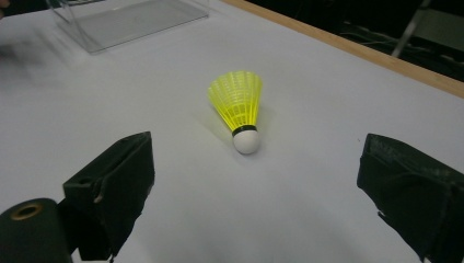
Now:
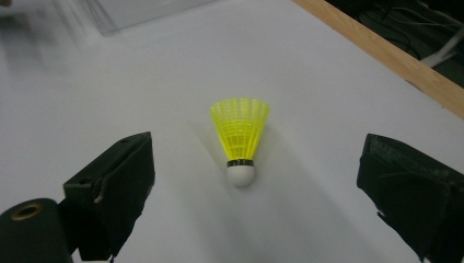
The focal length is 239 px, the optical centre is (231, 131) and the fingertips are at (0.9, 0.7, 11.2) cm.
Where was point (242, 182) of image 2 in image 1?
[250, 146]
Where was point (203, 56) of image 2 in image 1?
[189, 60]
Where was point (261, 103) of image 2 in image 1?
[254, 75]
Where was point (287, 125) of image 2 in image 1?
[279, 102]
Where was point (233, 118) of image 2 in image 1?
[232, 90]
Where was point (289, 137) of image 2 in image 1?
[283, 111]
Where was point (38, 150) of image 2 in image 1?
[38, 153]
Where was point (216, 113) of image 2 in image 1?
[214, 91]
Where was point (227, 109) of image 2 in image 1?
[224, 83]
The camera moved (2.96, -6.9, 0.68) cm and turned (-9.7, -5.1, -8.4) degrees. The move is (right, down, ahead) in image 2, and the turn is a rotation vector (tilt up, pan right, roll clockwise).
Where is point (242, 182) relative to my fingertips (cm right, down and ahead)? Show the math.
Same point in image 1: (250, 146)
Lens distortion: small
Corrected for the turn = (250, 146) rotated by (9.7, 5.1, 8.4) degrees = (272, 110)
Parallax in y = 110 - 182 = -72 px
Pixels from centre = 110 - 131 = -21 px
Depth = (focal length * move down - pixels from centre * move ahead) / parallax = (239 * (-6.9) - (-21) * 0.68) / (-72) = (-1649.1 - (-14.28)) / (-72) = -1634.82 / (-72) = 22.7 cm
Right of the camera = (x - centre x) * depth / focal length = (242 - 231) * 22.7 / 239 = 1.0 cm
Down from the camera = (y - centre y) * depth / focal length = (182 - 131) * 22.7 / 239 = 4.8 cm
From the fingertips = (right, down, depth) - fingertips = (1.0, 4.8, 22.7) - (0.9, 0.7, 11.2) = (0.1, 4.1, 11.5) cm
Between the fingers? no
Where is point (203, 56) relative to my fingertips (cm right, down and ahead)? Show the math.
Same point in image 1: (189, 60)
Lens distortion: small
Corrected for the turn = (189, 60) rotated by (9.7, 5.1, 8.4) degrees = (223, 10)
Parallax in y = 10 - 56 = -46 px
Pixels from centre = 10 - 131 = -121 px
Depth = (focal length * move down - pixels from centre * move ahead) / parallax = (239 * (-6.9) - (-121) * 0.68) / (-46) = (-1649.1 - (-82.28)) / (-46) = -1566.82 / (-46) = 34.1 cm
Right of the camera = (x - centre x) * depth / focal length = (203 - 231) * 34.1 / 239 = -4.0 cm
Down from the camera = (y - centre y) * depth / focal length = (56 - 131) * 34.1 / 239 = -10.7 cm
From the fingertips = (right, down, depth) - fingertips = (-4.0, -10.7, 34.1) - (0.9, 0.7, 11.2) = (-4.9, -11.4, 22.9) cm
Between the fingers? no
